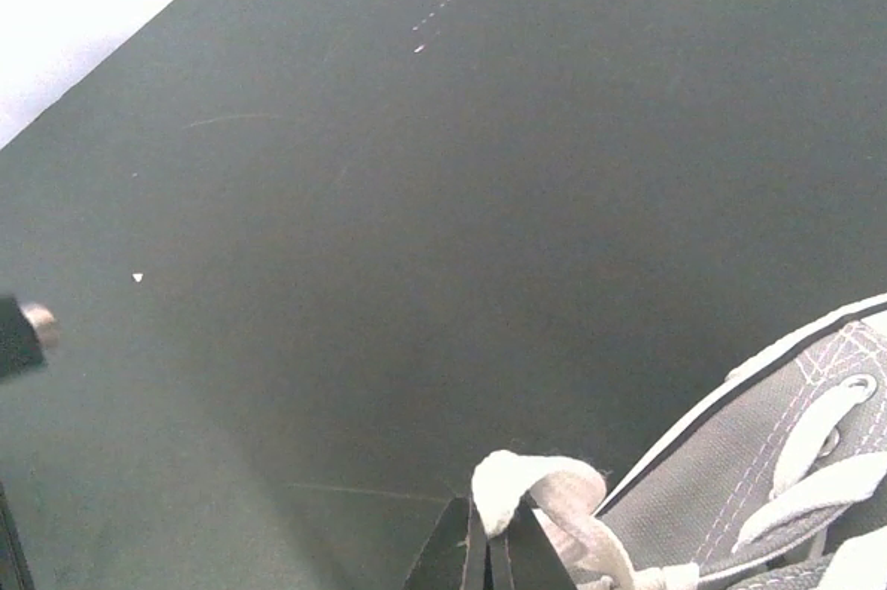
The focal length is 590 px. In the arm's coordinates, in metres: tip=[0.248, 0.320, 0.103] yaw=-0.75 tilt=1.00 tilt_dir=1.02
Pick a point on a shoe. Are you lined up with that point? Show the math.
Shoe: at (777, 540)
Going straight down, the gripper lands at: (487, 528)
Error right in the picture ≈ 0.049 m
Error up in the picture ≈ 0.002 m
Picture right, in the arm's axes = (cos(yaw), sin(yaw)) = (cos(-0.75), sin(-0.75)) = (0.732, -0.682)
Picture up, in the arm's axes = (-sin(yaw), cos(yaw)) = (0.682, 0.732)
Move = error right * picture right + error up * picture up = 0.049 * (0.732, -0.682) + 0.002 * (0.682, 0.732) = (0.037, -0.032) m
Goal = tip + move = (0.248, 0.320) + (0.037, -0.032) = (0.285, 0.288) m
Distance to move = sqrt(0.037^2 + (-0.032)^2) = 0.049 m
Lined up (within 0.02 m)? 0.049 >= 0.02, so no
